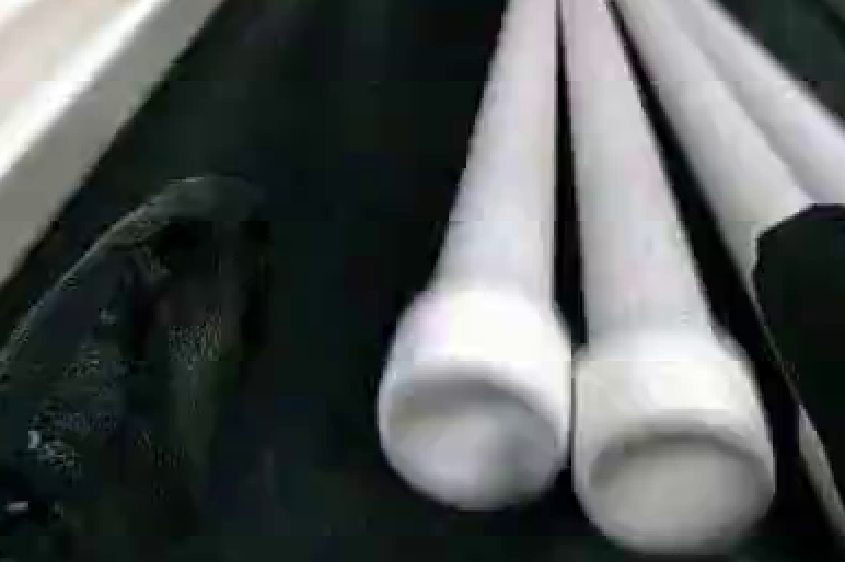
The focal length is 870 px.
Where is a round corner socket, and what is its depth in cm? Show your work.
Pixel: (476, 385)
Opposite edges: (466, 508), (484, 288)
Size in pixels = sqrt((484 - 466)^2 + (508 - 288)^2) = 221 px
Actual size ≈ 6.1 cm
Depth = focal length * actual size / size in pixels = 870 * 6.1 / 221 = 24.0 cm
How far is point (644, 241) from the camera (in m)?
0.275
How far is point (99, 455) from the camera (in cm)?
6.3
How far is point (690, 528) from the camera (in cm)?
22.4
